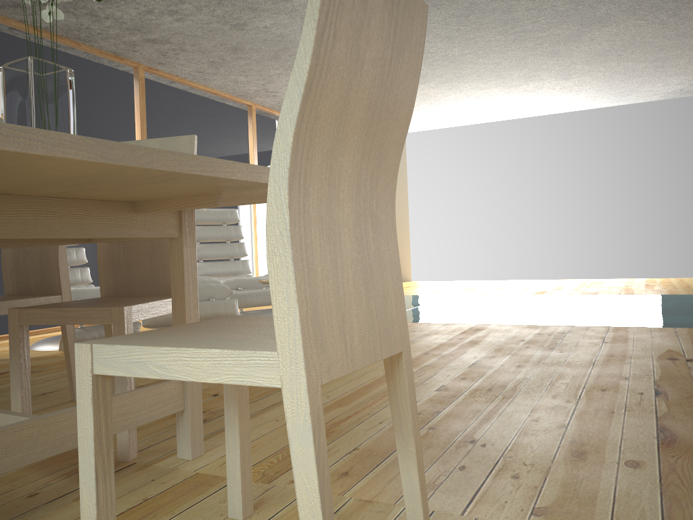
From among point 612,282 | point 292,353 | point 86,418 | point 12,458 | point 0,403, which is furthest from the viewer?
point 612,282

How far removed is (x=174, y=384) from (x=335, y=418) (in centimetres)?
62

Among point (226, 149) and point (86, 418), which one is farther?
point (226, 149)

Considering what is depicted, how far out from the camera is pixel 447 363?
2.93 meters

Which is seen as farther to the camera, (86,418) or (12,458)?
(12,458)

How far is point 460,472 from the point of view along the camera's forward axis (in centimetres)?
152

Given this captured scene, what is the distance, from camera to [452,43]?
5.59 m

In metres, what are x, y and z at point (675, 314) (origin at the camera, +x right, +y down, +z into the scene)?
(2.41, 0.53, 4.39)

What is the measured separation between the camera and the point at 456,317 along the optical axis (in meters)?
4.77

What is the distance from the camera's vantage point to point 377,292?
3.36 ft

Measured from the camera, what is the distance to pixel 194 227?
5.69ft

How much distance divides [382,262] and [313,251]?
221 millimetres

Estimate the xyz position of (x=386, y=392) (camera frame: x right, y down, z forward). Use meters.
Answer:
(0.16, 0.60, 2.39)

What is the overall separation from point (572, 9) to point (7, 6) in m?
4.35

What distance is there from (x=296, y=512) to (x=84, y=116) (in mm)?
4774

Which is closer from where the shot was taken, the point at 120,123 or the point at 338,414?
the point at 338,414

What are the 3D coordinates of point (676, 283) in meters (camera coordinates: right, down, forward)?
(4.00, 0.50, 7.28)

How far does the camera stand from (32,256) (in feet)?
8.10

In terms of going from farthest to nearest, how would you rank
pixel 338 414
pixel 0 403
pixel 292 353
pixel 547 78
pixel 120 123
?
pixel 547 78 > pixel 120 123 > pixel 0 403 > pixel 338 414 > pixel 292 353

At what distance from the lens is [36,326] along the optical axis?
4727mm

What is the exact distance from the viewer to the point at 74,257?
4417 mm

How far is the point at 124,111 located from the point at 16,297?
12.0 feet

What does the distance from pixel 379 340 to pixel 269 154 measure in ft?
23.0
